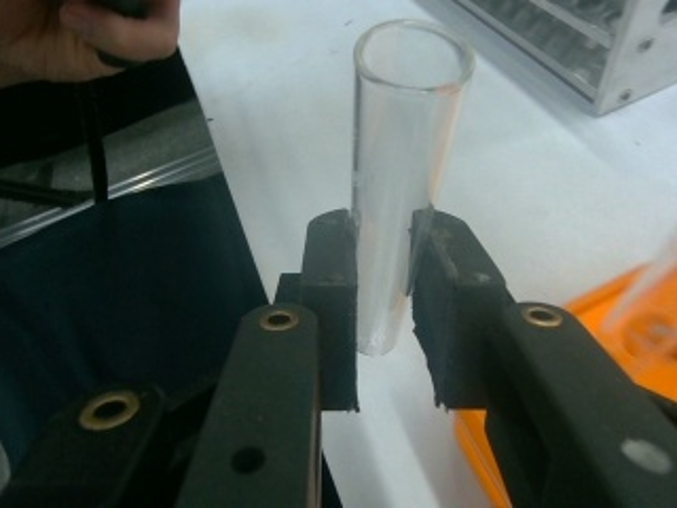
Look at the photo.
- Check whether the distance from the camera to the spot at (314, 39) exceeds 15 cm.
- yep
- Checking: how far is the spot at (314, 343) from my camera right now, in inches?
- 3 in
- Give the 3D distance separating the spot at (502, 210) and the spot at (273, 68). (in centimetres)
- 21 cm
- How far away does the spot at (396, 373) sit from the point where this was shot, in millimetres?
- 193 mm
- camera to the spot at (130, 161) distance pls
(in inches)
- 52 in
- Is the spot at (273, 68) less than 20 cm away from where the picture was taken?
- nope
